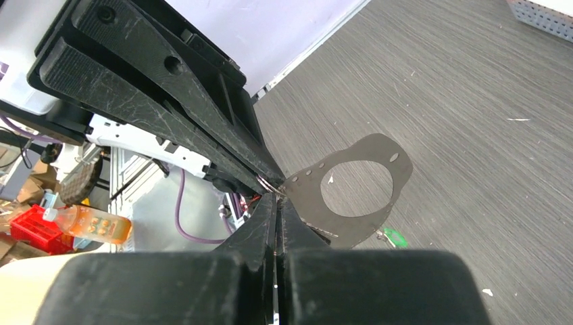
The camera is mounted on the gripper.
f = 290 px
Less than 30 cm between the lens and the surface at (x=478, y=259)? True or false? False
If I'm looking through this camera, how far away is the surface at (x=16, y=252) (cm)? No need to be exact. 230 cm
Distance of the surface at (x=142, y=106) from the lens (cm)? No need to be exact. 14 cm
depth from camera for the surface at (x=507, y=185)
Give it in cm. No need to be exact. 39 cm
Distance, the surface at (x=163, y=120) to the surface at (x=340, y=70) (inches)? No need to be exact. 22 in
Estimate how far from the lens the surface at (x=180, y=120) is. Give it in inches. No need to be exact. 6 in
